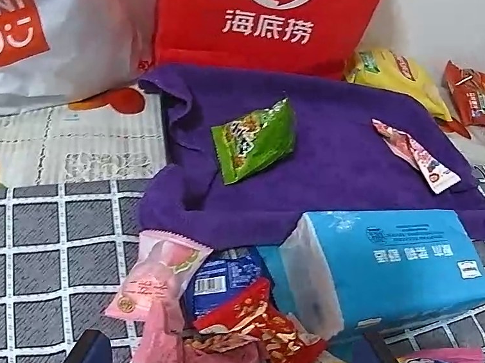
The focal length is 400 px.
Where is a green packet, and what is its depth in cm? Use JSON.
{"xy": [261, 136], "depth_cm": 32.4}
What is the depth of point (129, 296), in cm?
24.8
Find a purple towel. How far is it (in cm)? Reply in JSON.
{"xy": [343, 165], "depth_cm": 38.6}
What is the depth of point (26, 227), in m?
0.266
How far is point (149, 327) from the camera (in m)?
0.217
